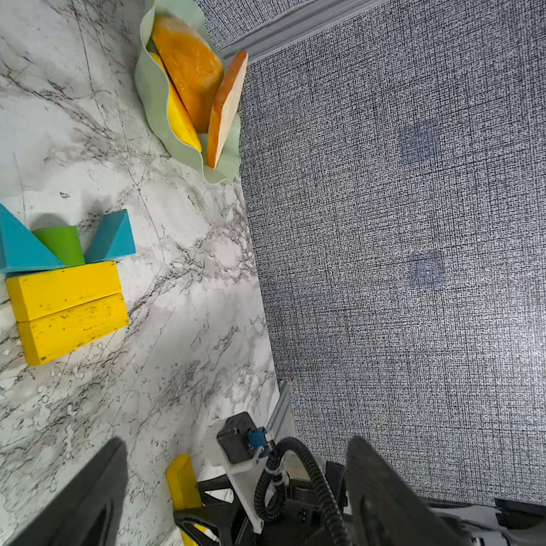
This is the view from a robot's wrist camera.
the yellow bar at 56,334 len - 0.086 m.
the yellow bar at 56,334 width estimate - 0.029 m.
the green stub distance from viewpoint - 0.231 m.
